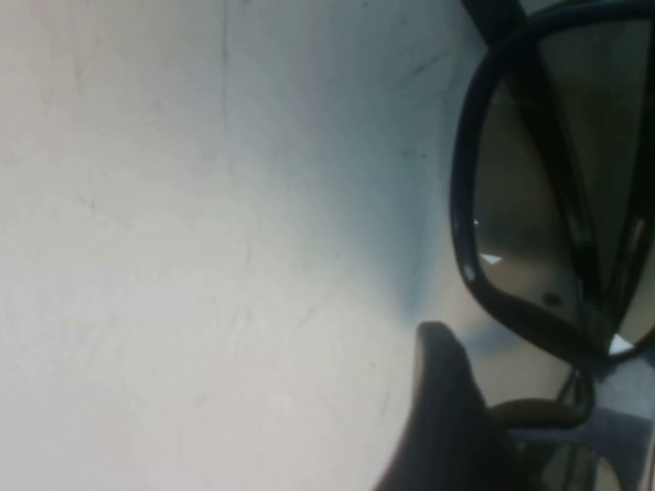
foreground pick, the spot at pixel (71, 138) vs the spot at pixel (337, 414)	the spot at pixel (71, 138)
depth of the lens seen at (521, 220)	5 inches
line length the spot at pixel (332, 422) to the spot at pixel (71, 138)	3 inches
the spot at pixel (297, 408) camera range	6 inches
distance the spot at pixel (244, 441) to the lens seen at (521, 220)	3 inches
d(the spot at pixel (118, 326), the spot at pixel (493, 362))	3 inches
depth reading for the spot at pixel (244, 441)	6 inches
